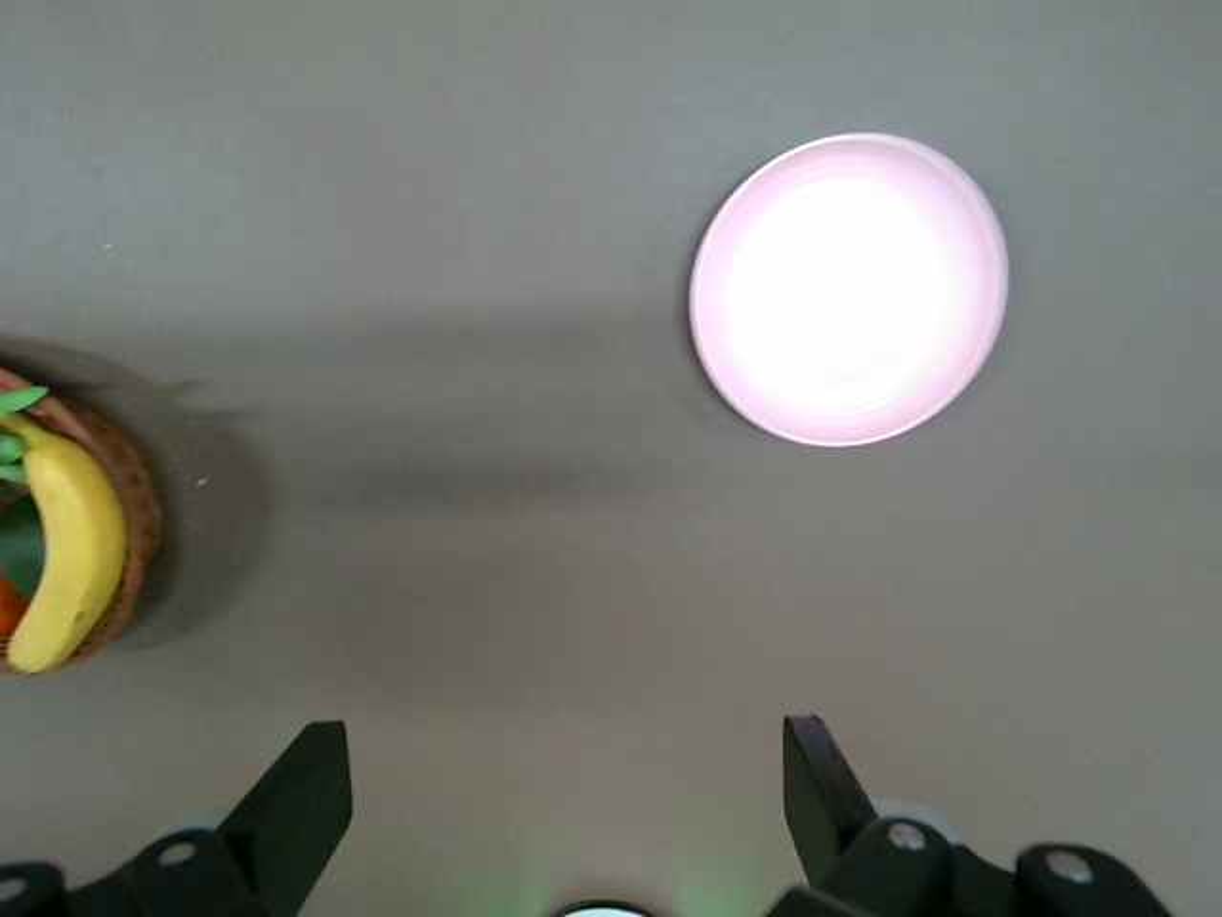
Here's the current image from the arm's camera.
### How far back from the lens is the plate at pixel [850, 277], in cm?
48.2 cm

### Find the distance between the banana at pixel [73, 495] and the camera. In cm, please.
45.3 cm

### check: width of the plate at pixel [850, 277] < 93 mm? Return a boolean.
false

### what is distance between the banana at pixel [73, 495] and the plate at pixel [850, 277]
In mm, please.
510 mm

